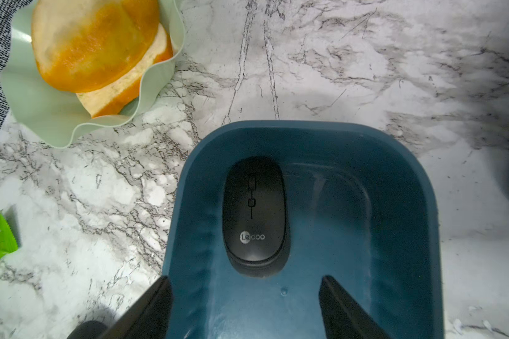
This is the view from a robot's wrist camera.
### Would the black mouse make it through a 0.12 metres-wide passage? Yes or no?
Yes.

### Report the depth value at the black mouse.
0.167 metres.

